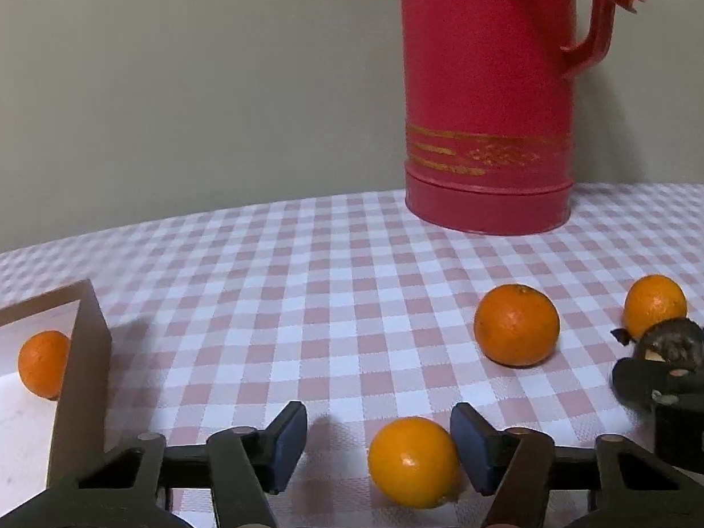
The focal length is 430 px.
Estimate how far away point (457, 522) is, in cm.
13.6
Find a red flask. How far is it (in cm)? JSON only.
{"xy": [488, 86], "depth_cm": 26.6}
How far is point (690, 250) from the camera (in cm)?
29.2
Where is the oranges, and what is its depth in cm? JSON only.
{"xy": [516, 324], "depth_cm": 18.5}
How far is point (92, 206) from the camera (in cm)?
43.0
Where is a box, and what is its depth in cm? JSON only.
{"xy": [88, 366], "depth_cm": 17.9}
